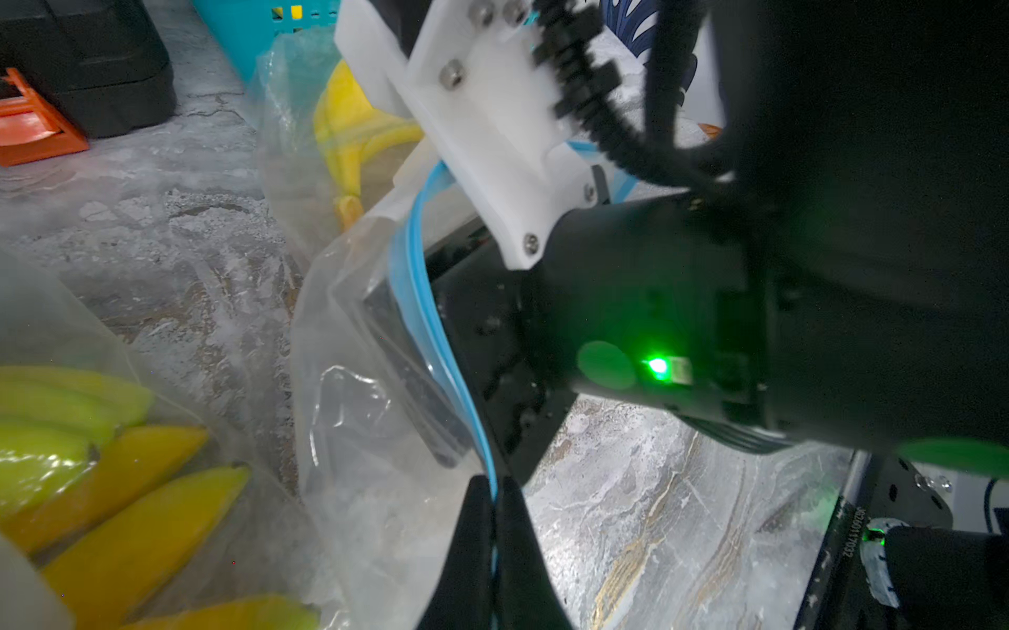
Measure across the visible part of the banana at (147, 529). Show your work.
Real size ≈ 3.0 cm
Opposite edges: (129, 506), (178, 569)
Apparent size = √((178 − 129)² + (569 − 506)²) = 80 px
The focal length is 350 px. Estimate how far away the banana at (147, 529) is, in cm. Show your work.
Distance from the camera = focal length × real size ÷ apparent size = 350 × 3.0 ÷ 80 = 13.1 cm
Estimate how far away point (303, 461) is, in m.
0.179
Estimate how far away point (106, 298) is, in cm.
17.9
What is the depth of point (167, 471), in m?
0.148
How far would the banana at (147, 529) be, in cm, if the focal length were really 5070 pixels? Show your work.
Distance from the camera = focal length × real size ÷ apparent size = 5070 × 3.0 ÷ 80 = 190.1 cm
